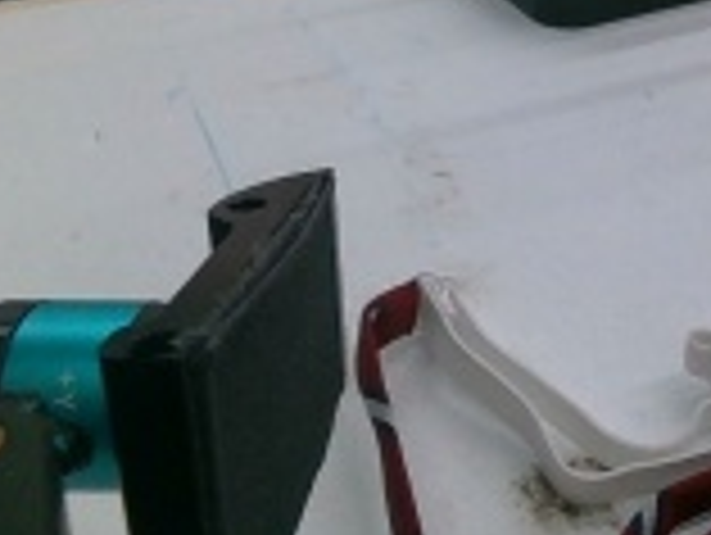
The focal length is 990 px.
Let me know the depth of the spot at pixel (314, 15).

415 mm

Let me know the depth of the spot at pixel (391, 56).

376 mm

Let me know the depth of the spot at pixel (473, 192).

294 mm

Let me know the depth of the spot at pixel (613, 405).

218 mm

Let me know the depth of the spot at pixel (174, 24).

420 mm

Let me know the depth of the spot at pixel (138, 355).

74 mm

